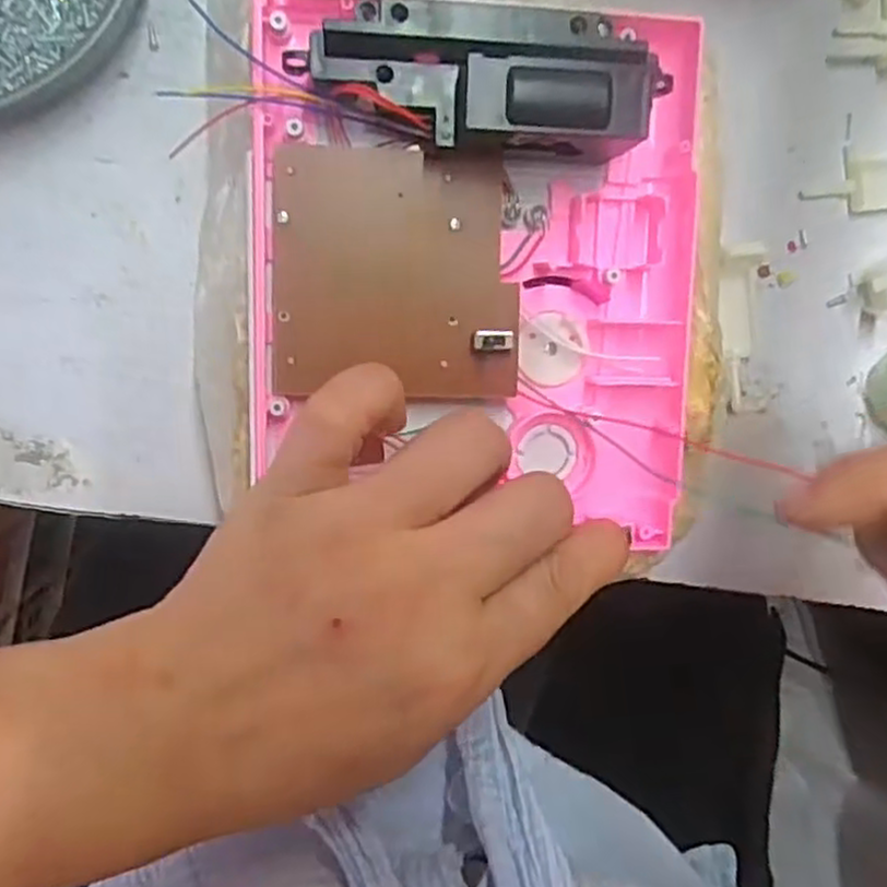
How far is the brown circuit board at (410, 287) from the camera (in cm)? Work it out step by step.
Edge pixels: (410, 150), (410, 399)
Actual size ~ 7.5 cm
Apparent size = 399 - 150 = 249 px
Focal length ~ 820 px
Distance from the camera = focal length * actual size / apparent size = 820 * 7.5 / 249 = 24.7 cm
